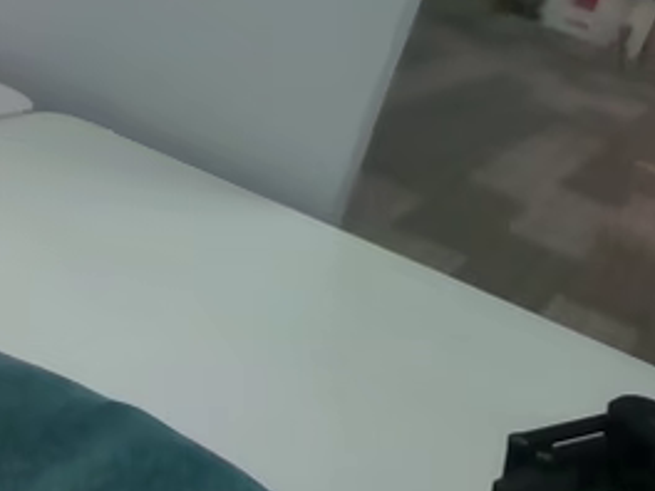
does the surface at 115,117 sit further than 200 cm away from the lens No.
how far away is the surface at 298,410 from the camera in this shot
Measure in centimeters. 62.8 cm.
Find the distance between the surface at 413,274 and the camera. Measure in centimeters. 86.6 cm.
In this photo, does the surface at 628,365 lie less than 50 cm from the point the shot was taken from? No.
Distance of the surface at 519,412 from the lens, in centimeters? 71.1 cm.
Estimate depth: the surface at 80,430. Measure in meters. 0.471 m.
